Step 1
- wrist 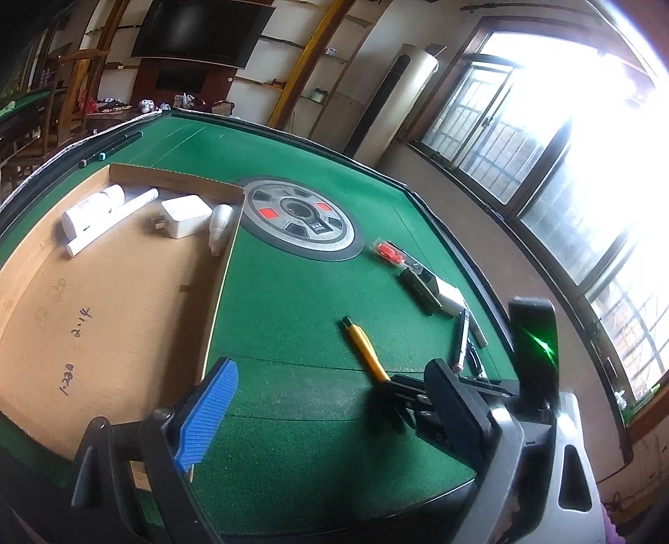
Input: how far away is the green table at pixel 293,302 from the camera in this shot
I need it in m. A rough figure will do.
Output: 0.25
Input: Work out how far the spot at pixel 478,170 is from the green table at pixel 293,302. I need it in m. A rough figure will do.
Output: 1.88
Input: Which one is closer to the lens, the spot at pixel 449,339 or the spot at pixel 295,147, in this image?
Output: spot at pixel 449,339
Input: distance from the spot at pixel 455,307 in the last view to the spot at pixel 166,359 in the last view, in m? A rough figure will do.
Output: 0.37
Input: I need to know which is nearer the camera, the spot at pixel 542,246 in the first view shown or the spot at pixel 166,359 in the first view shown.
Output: spot at pixel 166,359 in the first view shown
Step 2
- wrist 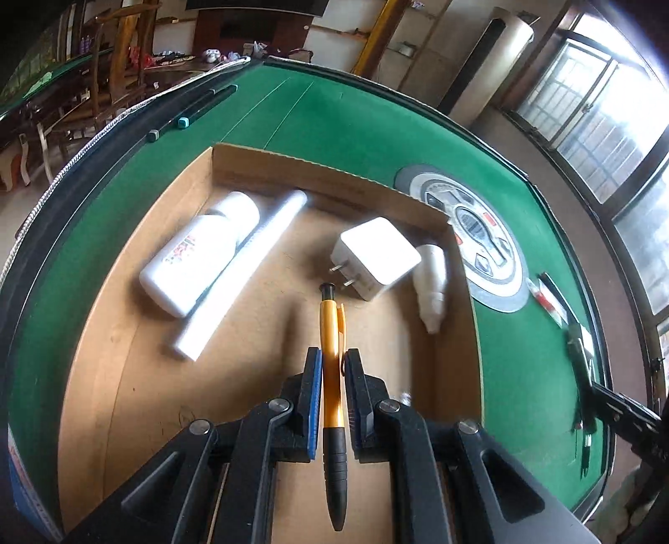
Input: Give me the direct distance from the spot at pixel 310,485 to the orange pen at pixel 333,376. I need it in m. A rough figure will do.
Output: 0.06
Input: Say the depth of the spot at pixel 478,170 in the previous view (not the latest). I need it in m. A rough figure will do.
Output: 1.50
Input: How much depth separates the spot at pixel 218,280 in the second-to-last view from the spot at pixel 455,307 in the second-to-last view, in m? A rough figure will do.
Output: 0.17
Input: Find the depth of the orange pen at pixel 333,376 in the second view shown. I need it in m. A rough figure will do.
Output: 0.11
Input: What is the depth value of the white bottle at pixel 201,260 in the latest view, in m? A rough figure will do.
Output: 0.13
